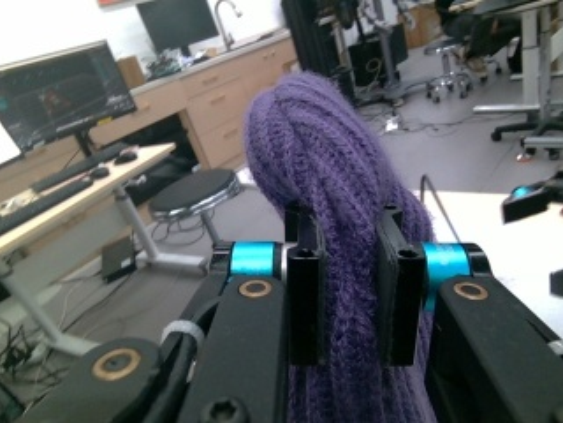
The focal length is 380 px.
Estimate how far from the lens the point at <175, 277> is. Use meters. A rough figure will do. Somewhere near 2.0 m.
is the point at <398, 304> nearer to camera compared to the point at <386, 101> Yes.
how far away is the point at <175, 277> from the point at <13, 30>
Use meters. A rough figure will do. roughly 2.0 m
Which is the more faraway one, the point at <13, 30> or the point at <13, 67>? I'd go with the point at <13, 30>.
